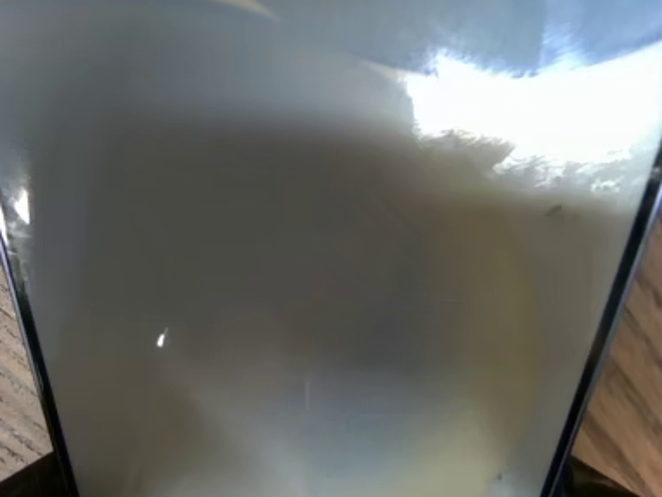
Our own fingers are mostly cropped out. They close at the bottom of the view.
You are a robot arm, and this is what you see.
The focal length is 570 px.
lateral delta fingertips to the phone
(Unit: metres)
0.002m right.
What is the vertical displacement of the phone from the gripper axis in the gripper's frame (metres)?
0.055m up.
